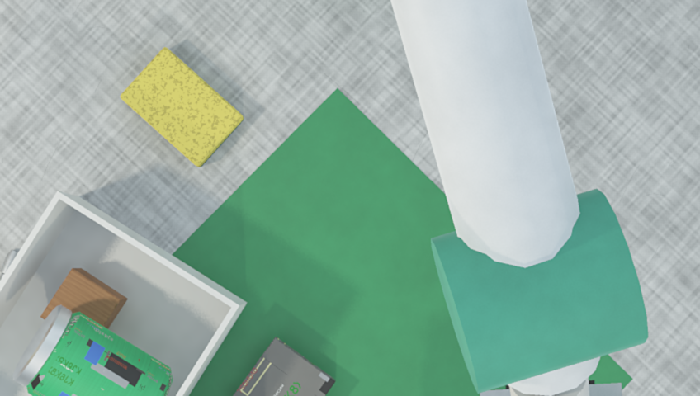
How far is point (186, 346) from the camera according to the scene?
1660 millimetres

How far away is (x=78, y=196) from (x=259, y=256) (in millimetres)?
190

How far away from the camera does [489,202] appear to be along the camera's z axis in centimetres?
105.6

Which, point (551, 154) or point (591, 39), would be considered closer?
point (551, 154)

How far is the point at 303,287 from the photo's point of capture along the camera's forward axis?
65.57 inches

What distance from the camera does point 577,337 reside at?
3.514 ft

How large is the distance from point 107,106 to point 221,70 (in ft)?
0.39

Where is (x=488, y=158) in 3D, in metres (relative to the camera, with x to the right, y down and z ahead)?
(0.087, -0.025, 1.045)

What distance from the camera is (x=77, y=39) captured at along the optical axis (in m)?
1.68

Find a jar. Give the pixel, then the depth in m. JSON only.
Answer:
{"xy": [87, 361], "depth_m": 1.521}

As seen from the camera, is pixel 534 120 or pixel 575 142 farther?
pixel 575 142

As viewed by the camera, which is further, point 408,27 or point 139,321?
point 139,321

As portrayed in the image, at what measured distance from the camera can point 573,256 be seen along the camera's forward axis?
106.4 centimetres

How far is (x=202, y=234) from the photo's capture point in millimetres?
1668

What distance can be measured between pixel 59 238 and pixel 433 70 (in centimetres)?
72.4

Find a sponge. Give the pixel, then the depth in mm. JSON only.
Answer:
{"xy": [182, 107], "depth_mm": 1646}

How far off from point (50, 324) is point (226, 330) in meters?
0.17

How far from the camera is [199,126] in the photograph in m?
1.65

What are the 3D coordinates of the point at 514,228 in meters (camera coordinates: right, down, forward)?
(0.105, 0.020, 1.057)
